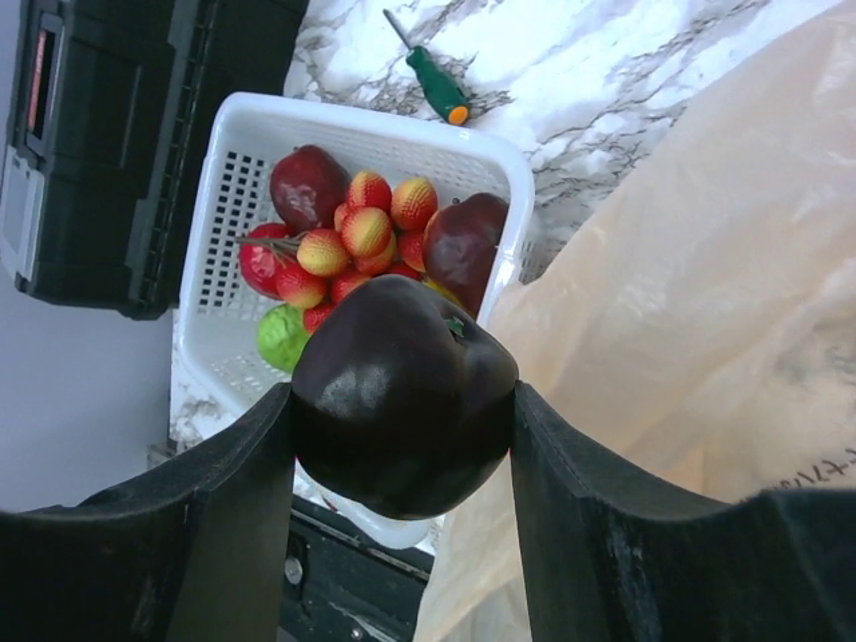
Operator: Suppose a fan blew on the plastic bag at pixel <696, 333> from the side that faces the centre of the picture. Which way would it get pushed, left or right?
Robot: right
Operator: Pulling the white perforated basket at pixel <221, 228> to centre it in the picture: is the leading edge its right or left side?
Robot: right
